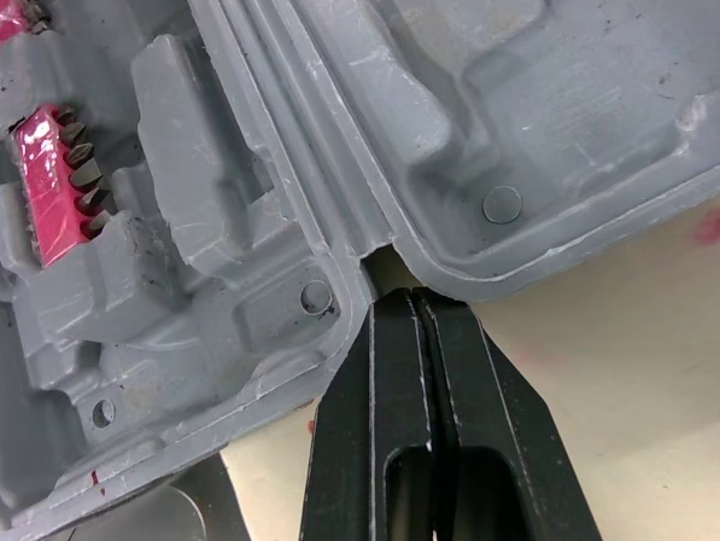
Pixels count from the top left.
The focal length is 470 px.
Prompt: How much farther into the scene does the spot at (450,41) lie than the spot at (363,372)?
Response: The spot at (450,41) is 2.9 cm farther back.

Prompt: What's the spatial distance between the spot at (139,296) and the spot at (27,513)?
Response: Straight line: 5.8 cm.

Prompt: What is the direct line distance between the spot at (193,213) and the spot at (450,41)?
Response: Looks like 6.8 cm.

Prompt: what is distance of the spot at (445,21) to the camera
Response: The camera is 9.8 cm from the spot at (445,21).

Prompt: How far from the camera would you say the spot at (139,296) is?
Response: Roughly 11.8 cm from the viewpoint.

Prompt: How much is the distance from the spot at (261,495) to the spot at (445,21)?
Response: Close to 11.3 cm.

